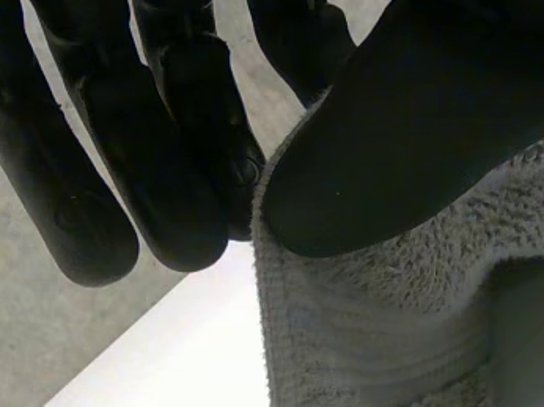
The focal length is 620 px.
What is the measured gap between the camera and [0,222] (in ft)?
1.984

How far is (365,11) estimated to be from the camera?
28.87 inches

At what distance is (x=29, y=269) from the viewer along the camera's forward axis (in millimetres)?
615

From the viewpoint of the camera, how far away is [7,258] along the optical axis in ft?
1.993

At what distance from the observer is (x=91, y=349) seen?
25.08 inches

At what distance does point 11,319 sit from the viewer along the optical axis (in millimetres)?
611

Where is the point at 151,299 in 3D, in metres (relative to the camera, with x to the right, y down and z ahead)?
(-0.130, 0.104, 0.656)

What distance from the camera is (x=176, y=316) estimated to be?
1.920 ft

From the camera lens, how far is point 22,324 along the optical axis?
615 mm

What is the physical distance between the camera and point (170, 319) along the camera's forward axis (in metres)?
0.587
